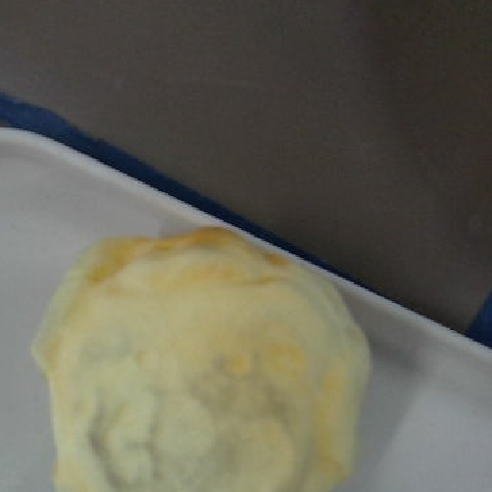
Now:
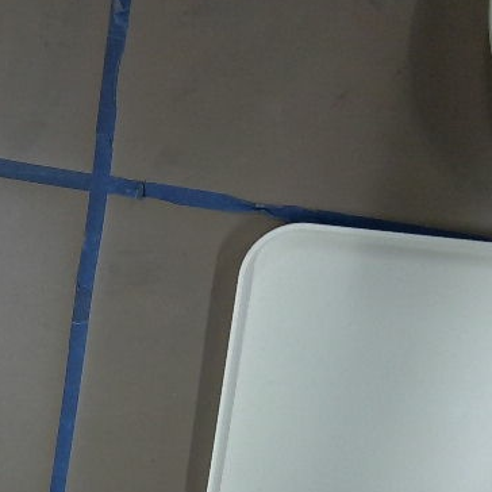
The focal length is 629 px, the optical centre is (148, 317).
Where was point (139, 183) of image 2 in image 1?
out of view
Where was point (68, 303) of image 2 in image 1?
out of view
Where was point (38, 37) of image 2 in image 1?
out of view
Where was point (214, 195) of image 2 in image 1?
out of view
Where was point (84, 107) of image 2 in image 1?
out of view
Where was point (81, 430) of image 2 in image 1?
out of view
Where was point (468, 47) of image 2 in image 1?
out of view
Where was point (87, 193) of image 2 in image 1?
out of view
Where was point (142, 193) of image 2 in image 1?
out of view
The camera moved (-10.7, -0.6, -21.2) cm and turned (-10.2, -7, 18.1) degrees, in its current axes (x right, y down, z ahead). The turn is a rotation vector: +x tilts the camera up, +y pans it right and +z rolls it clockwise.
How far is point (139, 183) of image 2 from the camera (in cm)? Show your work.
In image 1: out of view, so can't triangulate
Estimated depth ≈ 35.5 cm
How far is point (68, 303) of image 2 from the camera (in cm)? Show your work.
In image 1: out of view, so can't triangulate
Estimated depth ≈ 37.7 cm
